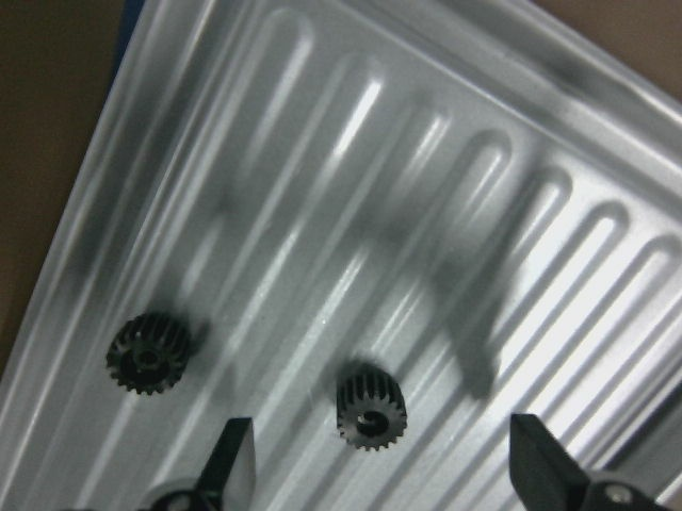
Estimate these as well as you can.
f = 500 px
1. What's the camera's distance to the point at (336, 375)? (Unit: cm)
Approx. 15.8 cm
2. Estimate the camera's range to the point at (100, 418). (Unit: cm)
Approx. 16.3 cm
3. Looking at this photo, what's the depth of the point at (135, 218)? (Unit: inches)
Approx. 5.5 in
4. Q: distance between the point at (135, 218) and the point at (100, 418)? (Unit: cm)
Approx. 7.1 cm
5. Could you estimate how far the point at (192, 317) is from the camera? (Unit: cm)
Approx. 15.1 cm
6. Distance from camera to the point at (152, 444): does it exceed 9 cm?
Yes
